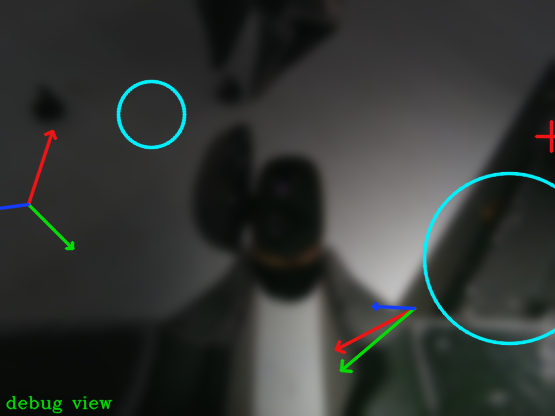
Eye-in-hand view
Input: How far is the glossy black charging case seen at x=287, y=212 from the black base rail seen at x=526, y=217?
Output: 25.8 centimetres
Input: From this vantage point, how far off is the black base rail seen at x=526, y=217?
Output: 28.7 centimetres
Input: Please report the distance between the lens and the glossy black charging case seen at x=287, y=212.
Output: 12.0 centimetres
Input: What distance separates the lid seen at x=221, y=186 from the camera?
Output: 11.1 centimetres
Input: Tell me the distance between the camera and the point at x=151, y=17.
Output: 31.8 centimetres
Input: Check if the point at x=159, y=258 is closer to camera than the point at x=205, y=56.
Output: yes
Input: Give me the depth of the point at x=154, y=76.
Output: 28.9 centimetres
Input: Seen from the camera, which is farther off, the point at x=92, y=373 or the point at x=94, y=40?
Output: the point at x=94, y=40
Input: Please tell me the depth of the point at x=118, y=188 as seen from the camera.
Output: 24.1 centimetres
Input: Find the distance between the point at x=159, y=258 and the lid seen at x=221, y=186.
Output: 13.1 centimetres
